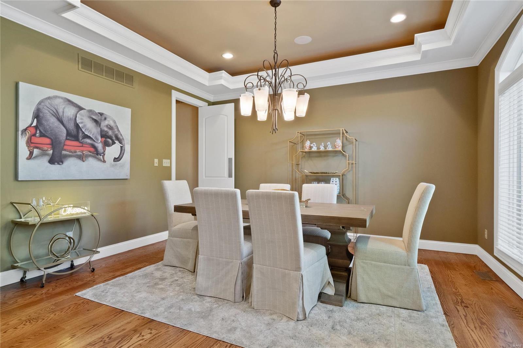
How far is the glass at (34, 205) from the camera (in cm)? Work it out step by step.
Edge pixels: (33, 198), (35, 218)
Physical size ≈ 20.1 cm
Size in pixels = √((35 − 33)² + (218 − 198)²) = 20 px
Focal length ≈ 260 px
Distance from the camera = focal length × physical size / size in pixels = 260 × 20.1 / 20 = 261.3 cm
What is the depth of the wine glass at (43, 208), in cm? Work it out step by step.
Edge pixels: (43, 196), (43, 215)
Physical size ≈ 19.4 cm
Size in pixels = 215 − 196 = 19 px
Distance from the camera = focal length × physical size / size in pixels = 260 × 19.4 / 19 = 265.5 cm
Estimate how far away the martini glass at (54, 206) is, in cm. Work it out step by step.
Edge pixels: (60, 197), (49, 215)
Physical size ≈ 21.7 cm
Size in pixels = √((60 − 49)² + (215 − 197)²) = 21 px
Distance from the camera = focal length × physical size / size in pixels = 260 × 21.7 / 21 = 268.7 cm
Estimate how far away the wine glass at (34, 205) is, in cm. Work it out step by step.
Edge pixels: (33, 198), (34, 217)
Physical size ≈ 19.5 cm
Size in pixels = √((34 − 33)² + (217 − 198)²) = 19 px
Distance from the camera = focal length × physical size / size in pixels = 260 × 19.5 / 19 = 266.8 cm
